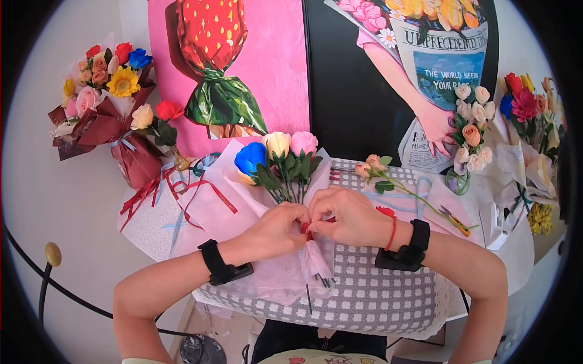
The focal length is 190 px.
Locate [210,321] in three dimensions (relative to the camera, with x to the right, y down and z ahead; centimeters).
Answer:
(-45.6, 84.6, 78.8)

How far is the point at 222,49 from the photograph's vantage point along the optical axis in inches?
12.48

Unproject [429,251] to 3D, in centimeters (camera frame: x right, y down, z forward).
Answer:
(16.1, 8.3, 15.4)

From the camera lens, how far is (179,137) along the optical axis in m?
0.506

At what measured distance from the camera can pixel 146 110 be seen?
329 mm

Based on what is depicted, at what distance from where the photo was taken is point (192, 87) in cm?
38.4

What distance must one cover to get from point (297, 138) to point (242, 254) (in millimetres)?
246

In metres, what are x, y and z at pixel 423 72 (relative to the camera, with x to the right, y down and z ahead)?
(0.269, -0.210, 0.251)

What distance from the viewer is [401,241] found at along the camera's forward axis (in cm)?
17.6

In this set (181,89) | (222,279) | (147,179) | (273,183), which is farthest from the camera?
(147,179)

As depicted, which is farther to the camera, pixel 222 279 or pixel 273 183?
pixel 273 183

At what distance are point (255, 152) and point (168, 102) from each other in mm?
285

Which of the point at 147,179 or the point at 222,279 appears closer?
the point at 222,279

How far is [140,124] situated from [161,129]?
7.1 cm

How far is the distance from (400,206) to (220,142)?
1.502 feet

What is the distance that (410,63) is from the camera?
0.825ft

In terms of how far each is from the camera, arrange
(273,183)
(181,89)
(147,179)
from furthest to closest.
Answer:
(147,179) → (181,89) → (273,183)

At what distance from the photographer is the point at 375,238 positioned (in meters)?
0.193

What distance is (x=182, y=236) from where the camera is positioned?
324 mm

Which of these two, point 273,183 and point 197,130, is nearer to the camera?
point 273,183

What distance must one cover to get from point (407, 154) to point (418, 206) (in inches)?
5.39

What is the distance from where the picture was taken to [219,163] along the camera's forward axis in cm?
43.8

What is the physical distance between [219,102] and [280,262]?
373 mm
